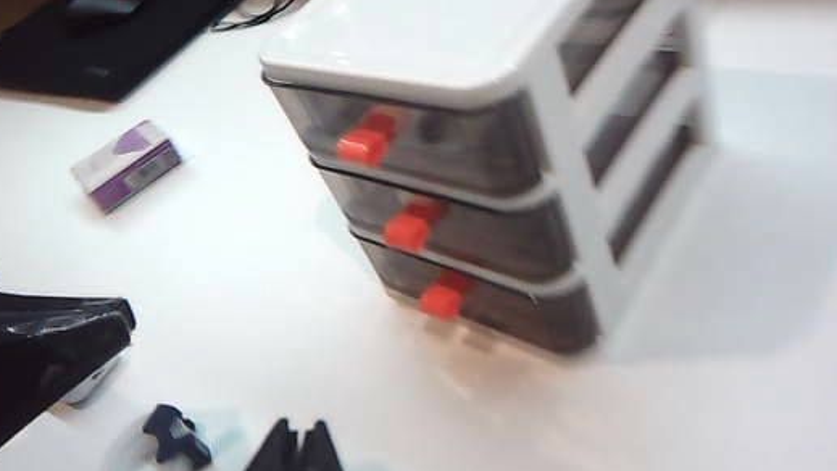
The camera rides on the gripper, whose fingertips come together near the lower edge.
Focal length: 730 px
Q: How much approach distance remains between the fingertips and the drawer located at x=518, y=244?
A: ~0.174 metres
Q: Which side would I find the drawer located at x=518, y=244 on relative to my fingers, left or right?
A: right
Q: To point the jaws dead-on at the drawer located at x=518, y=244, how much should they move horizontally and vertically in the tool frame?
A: 0.064 metres right, 0.100 metres down
